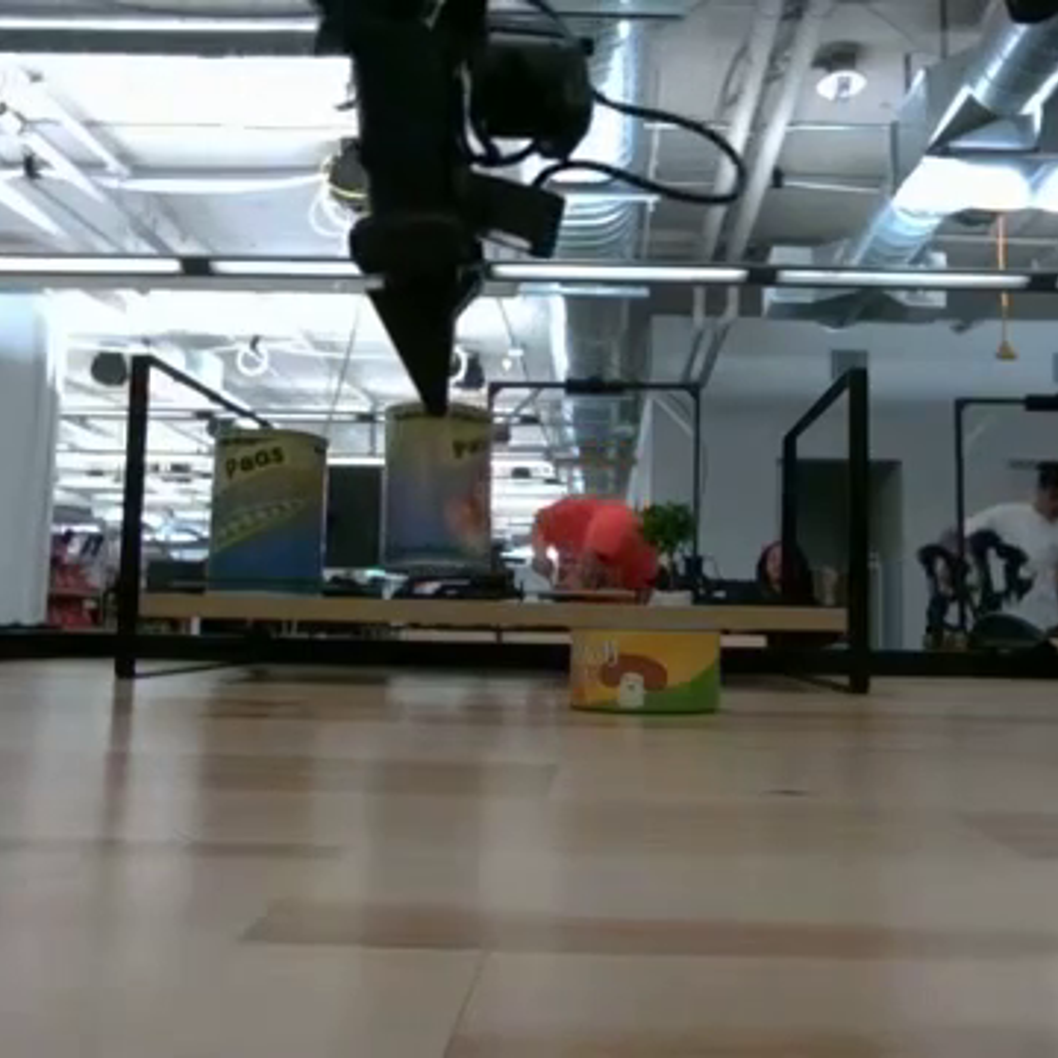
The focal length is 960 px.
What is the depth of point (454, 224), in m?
0.465
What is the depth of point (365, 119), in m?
0.526
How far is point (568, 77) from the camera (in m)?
0.551
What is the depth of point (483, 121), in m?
0.570
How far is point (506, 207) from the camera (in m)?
0.532
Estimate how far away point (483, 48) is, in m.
0.541
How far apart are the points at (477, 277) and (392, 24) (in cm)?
15.2
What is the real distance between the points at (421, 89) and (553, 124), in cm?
8.4
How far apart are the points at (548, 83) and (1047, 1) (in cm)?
26.0
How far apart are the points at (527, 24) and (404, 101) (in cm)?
10.3
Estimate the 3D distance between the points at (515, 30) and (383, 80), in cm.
9.5
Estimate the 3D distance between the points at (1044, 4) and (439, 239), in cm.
29.0
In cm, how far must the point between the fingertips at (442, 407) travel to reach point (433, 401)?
0.8
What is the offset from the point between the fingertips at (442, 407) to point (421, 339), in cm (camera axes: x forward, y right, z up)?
-2.0, -0.8, 3.6
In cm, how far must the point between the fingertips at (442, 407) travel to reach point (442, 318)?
5.2
